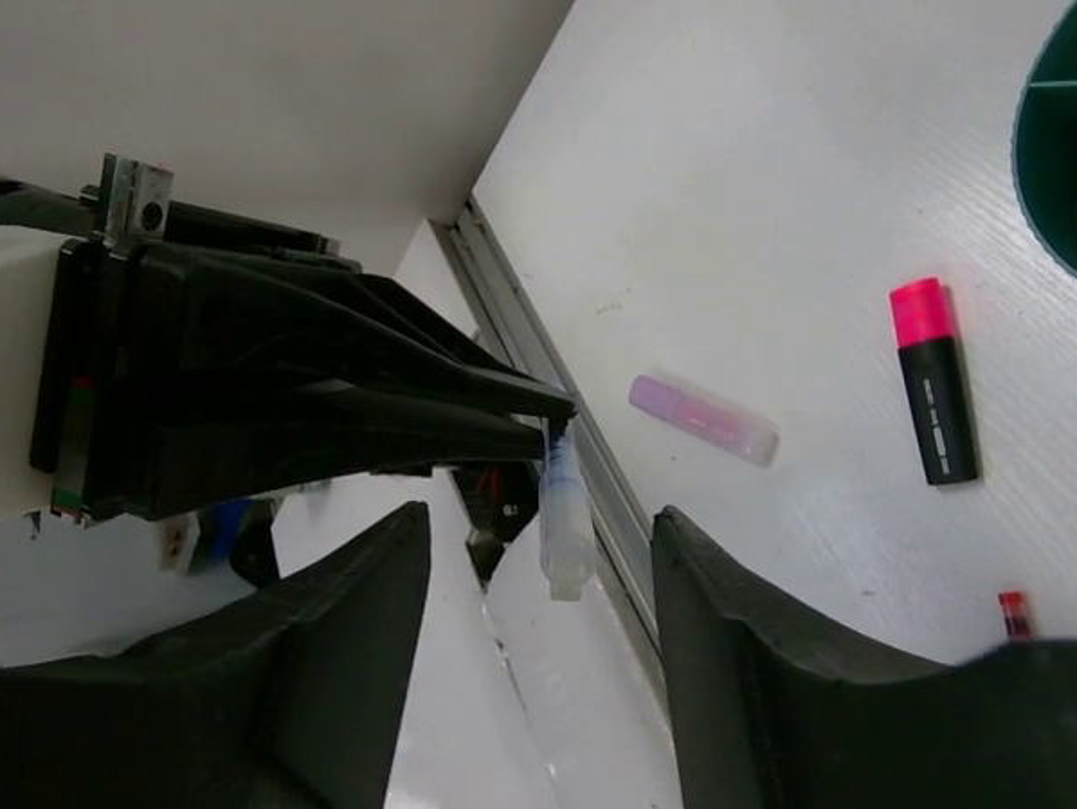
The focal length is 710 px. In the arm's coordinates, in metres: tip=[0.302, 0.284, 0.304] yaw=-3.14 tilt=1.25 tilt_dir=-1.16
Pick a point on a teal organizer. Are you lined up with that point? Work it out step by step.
Teal organizer: at (1068, 157)
Spot straight below the gripper: (1017, 542)
Error right in the image ≈ 0.050 m
Error up in the image ≈ 0.157 m
Image right, in the arm's axes = (cos(yaw), sin(yaw)) = (cos(-3.14), sin(-3.14)) = (-1.000, -0.002)
Image up, in the arm's axes = (-sin(yaw), cos(yaw)) = (0.002, -1.000)
Move = error right × image right + error up × image up = 0.050 × (-1.000, -0.002) + 0.157 × (0.002, -1.000) = (-0.050, -0.157) m
Target = tip + move = (0.302, 0.284) + (-0.050, -0.157) = (0.252, 0.127) m
Length of the move = √((-0.050)² + (-0.157)²) = 0.165 m
Lined up (within 0.02 m)? 0.165 ≥ 0.02, so no
